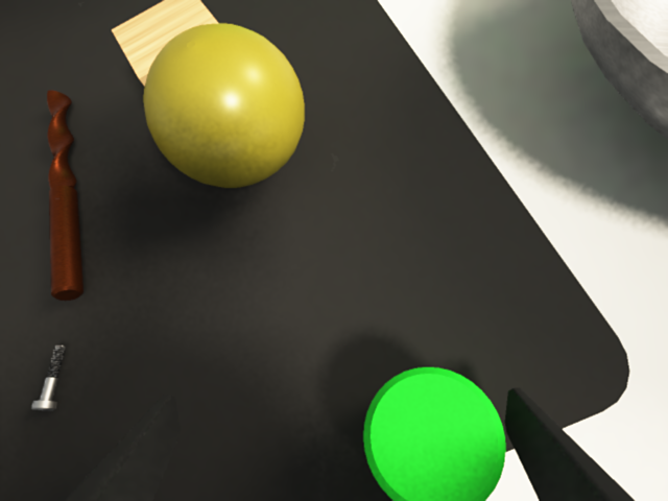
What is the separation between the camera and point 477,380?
0.103 m

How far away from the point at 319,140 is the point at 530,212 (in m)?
0.070

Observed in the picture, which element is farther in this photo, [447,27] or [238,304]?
[447,27]

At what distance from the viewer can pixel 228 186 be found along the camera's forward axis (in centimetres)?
12.5

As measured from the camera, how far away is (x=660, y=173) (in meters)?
0.117

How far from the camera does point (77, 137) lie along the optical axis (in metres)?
0.166

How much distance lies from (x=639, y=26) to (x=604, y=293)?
8.6cm

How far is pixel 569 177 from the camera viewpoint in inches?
4.80

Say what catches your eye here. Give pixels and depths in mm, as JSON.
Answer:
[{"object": "cylinder", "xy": [434, 438], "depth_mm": 78}, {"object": "bolt", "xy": [50, 382], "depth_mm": 119}, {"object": "ball", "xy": [223, 105], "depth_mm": 104}]

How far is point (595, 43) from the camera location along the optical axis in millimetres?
97

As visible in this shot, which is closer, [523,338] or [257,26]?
[523,338]

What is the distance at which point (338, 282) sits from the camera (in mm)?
120

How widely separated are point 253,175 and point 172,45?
3.8cm

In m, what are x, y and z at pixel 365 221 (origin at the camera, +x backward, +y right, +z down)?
(-0.127, 0.009, -0.009)

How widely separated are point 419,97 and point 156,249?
0.328ft

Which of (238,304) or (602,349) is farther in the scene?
(238,304)

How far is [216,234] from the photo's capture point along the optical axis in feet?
0.443

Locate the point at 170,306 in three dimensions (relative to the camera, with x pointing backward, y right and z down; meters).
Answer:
(-0.127, -0.048, 0.017)
